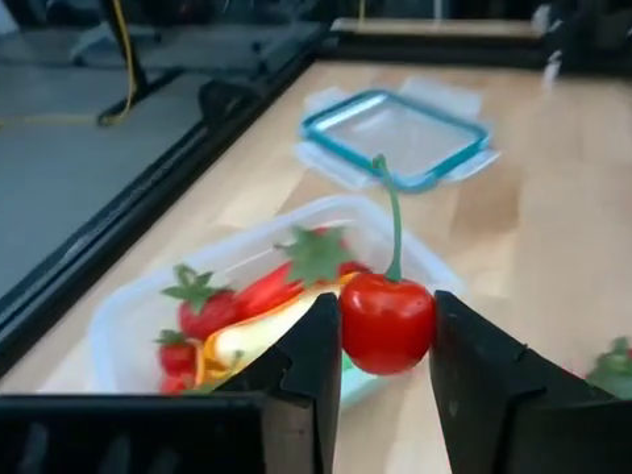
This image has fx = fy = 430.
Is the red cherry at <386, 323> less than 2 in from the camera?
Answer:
No
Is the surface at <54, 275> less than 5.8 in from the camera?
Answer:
No
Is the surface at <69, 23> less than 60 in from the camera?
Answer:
No
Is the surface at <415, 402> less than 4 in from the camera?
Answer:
No
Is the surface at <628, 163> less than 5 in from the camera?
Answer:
No
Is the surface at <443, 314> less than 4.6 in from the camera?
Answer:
Yes
